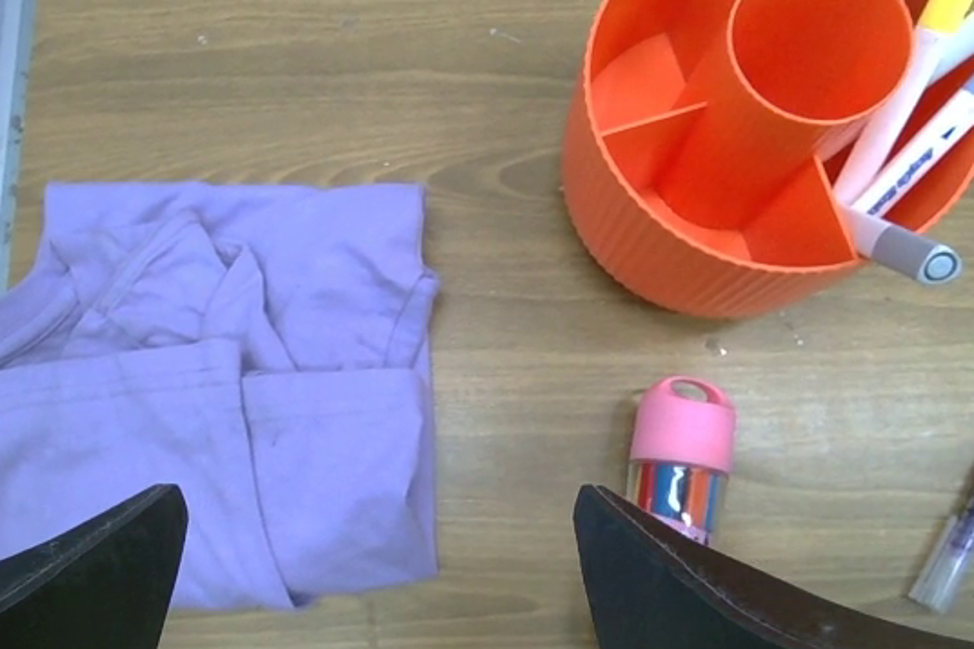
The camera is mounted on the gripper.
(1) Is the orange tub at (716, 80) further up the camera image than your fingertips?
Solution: Yes.
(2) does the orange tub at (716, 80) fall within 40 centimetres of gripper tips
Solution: Yes.
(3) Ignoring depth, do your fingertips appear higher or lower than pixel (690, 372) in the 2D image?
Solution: Lower.
